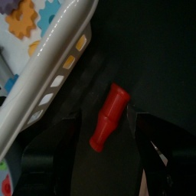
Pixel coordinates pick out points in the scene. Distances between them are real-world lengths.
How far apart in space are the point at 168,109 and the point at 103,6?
0.13 meters

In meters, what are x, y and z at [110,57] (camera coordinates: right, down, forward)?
(0.016, -0.039, 0.156)

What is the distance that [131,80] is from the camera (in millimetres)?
154

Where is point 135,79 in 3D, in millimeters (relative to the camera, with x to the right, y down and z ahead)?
(47, -17, 153)

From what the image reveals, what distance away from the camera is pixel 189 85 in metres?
0.14

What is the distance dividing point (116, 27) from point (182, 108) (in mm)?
112

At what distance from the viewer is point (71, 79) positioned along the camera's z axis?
0.538ft

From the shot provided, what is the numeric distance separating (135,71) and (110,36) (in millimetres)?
47

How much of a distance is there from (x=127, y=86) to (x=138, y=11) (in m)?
0.07

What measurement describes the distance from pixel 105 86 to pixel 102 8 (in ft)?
0.25

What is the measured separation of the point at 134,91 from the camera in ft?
0.50

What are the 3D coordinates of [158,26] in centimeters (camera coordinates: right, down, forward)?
(7.4, -6.6, 14.8)

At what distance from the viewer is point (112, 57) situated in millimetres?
156

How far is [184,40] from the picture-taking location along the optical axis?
14.5 cm

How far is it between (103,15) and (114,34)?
2.3 centimetres

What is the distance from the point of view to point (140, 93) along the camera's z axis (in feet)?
0.50

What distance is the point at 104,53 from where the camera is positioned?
0.515 feet

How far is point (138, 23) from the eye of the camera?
15.0 cm
